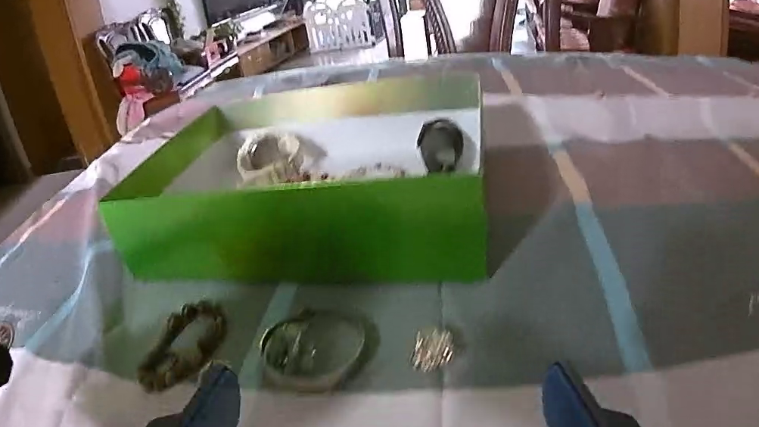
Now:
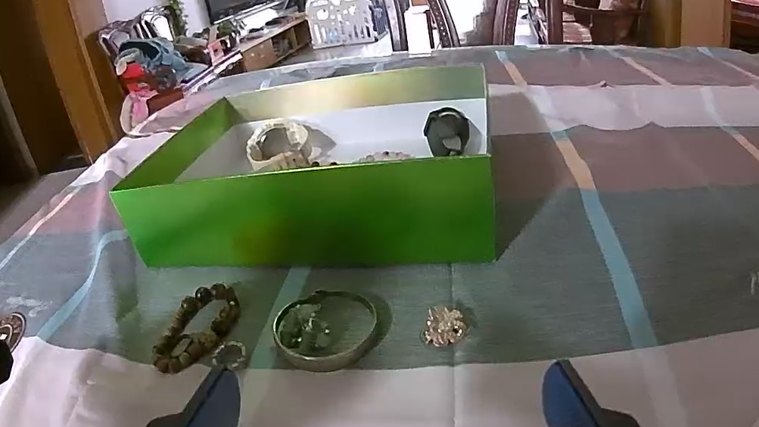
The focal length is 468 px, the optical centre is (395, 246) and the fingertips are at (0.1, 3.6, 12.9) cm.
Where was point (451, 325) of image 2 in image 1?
[440, 348]
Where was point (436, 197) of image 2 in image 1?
[427, 213]
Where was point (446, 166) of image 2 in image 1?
[438, 181]
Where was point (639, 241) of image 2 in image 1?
[635, 258]
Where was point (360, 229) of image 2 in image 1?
[349, 245]
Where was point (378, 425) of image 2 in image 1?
out of view
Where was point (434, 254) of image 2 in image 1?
[425, 273]
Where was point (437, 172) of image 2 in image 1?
[428, 187]
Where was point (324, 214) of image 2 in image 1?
[313, 229]
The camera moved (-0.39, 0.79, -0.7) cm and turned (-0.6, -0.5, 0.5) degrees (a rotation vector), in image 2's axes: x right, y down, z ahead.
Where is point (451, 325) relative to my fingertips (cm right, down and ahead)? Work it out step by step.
In image 1: (440, 348)
Lens distortion: small
Without the rotation = (440, 348) rotated by (0.6, 0.5, -0.5) degrees = (445, 343)
Disparity in y = 343 - 325 = 18 px
Pixels from centre = 343 - 246 = 97 px
Depth = (focal length · move down - pixels from centre · move ahead) / disparity = (468 · 0.79 - 97 · (-0.7)) / 18 = (369.72 - (-67.9)) / 18 = 437.62 / 18 = 24.3 cm
Right of the camera = (x - centre x) · depth / focal length = (451 - 395) · 24.3 / 468 = 2.9 cm
Down from the camera = (y - centre y) · depth / focal length = (325 - 246) · 24.3 / 468 = 4.1 cm
From the fingertips = (right, down, depth) - fingertips = (2.9, 4.1, 24.3) - (0.1, 3.6, 12.9) = (2.8, 0.5, 11.4) cm
Between the fingers? no
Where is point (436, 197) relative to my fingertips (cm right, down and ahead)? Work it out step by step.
In image 1: (427, 213)
Lens distortion: too large to triangulate
Depth ≈ 26.3 cm
Right of the camera = (x - centre x) · depth / focal length = (436 - 395) · 26.3 / 468 = 2.3 cm
Down from the camera = (y - centre y) · depth / focal length = (197 - 246) · 26.3 / 468 = -2.8 cm
From the fingertips = (right, down, depth) - fingertips = (2.3, -2.8, 26.3) - (0.1, 3.6, 12.9) = (2.2, -6.4, 13.4) cm
Between the fingers? no
